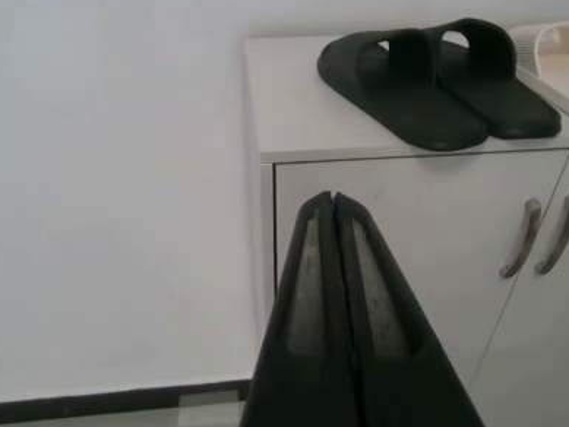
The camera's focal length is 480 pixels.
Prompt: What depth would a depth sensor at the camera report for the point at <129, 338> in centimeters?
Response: 74.3

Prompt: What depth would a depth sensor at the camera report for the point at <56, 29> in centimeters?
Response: 48.4

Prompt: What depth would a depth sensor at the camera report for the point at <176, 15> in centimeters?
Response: 49.0

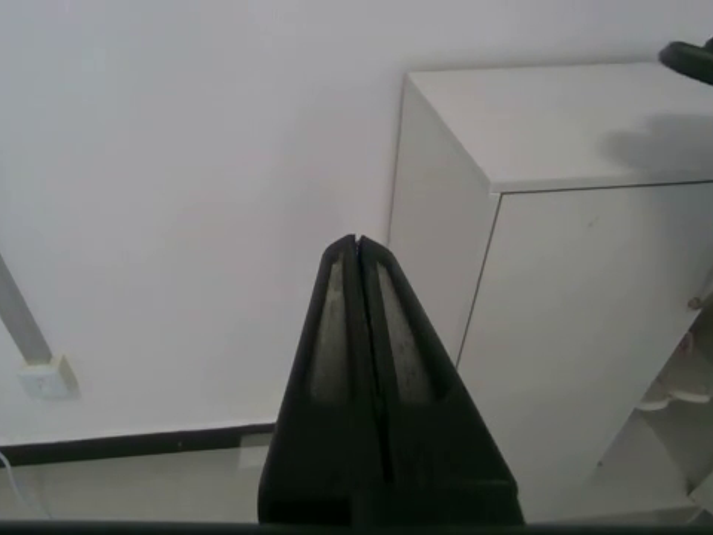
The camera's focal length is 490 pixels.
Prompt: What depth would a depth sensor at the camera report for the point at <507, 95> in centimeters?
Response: 43.0

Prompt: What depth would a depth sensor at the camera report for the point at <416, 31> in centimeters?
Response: 49.4

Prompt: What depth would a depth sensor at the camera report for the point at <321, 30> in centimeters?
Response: 47.5

